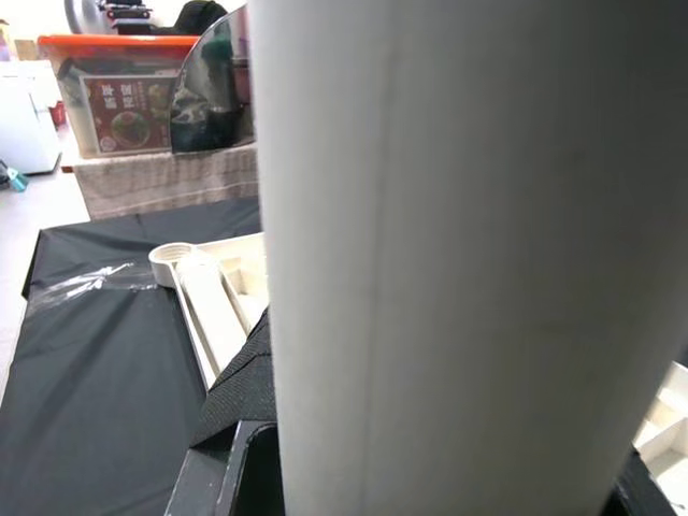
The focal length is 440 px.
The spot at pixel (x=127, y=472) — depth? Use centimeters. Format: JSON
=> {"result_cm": 31.5}
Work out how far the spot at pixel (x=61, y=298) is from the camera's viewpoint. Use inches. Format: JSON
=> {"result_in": 20.1}
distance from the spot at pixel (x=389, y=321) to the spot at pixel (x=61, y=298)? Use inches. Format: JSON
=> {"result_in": 22.7}
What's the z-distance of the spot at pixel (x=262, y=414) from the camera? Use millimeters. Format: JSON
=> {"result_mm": 68}
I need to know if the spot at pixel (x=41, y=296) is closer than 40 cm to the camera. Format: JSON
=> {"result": false}
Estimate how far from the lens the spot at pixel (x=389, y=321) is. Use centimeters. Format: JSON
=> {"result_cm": 4.7}
